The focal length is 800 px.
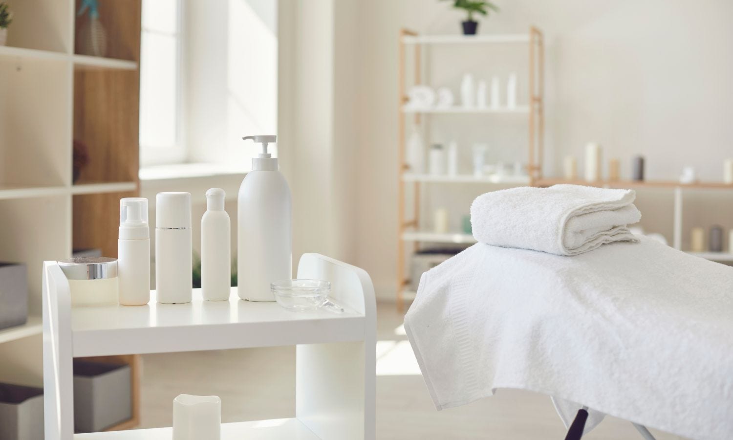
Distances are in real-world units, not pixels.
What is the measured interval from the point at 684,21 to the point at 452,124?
1339 mm

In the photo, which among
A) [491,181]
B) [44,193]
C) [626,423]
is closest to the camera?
[44,193]

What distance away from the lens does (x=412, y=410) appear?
274 centimetres

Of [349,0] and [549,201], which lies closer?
[549,201]

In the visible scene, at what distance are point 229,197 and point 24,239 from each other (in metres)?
1.60

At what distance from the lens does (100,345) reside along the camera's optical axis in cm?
118

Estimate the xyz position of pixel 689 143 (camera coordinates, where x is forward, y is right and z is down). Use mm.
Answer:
(4266, 1712, -406)

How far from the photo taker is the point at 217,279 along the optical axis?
1.43 meters

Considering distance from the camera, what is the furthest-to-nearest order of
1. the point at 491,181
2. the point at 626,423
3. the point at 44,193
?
the point at 491,181 > the point at 626,423 > the point at 44,193

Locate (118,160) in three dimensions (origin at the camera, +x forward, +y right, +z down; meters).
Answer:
(2.47, -0.76, -0.18)

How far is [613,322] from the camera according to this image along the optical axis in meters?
1.26

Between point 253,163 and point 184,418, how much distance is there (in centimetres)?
46

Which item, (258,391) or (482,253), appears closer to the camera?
(482,253)

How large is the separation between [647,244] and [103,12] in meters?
1.75

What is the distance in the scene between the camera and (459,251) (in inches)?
182

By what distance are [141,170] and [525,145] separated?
213 cm

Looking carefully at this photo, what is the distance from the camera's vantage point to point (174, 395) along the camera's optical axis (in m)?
2.85

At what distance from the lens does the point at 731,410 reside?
3.70 feet

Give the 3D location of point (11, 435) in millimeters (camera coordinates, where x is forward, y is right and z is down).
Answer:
(2158, -953, 579)

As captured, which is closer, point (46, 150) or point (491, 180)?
point (46, 150)

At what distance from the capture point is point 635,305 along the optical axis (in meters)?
1.30

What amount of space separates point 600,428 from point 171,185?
1.91 m

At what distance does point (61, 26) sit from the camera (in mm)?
2191
